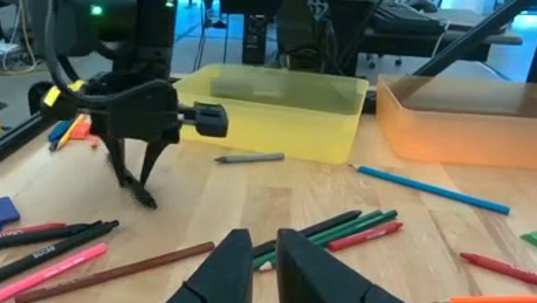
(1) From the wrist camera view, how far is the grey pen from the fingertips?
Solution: 44.8 cm
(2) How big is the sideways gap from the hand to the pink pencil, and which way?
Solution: 15.9 cm left
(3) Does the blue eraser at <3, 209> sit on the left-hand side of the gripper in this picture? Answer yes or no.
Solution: yes
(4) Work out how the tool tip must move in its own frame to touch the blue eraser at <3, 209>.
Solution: 22.4 cm left; 12.1 cm down; 29.2 cm forward
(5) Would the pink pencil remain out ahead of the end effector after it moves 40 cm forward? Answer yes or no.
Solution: no
